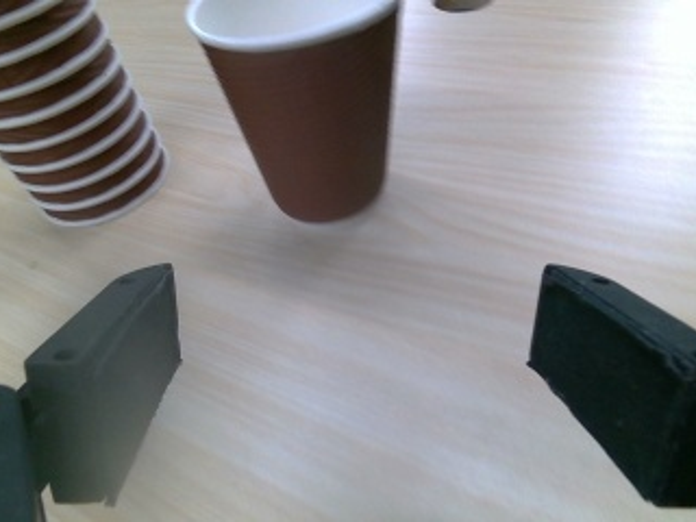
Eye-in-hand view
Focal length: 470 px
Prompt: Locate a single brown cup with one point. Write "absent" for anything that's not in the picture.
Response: (309,103)

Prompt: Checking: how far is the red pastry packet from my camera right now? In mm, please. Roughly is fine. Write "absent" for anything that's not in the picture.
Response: absent

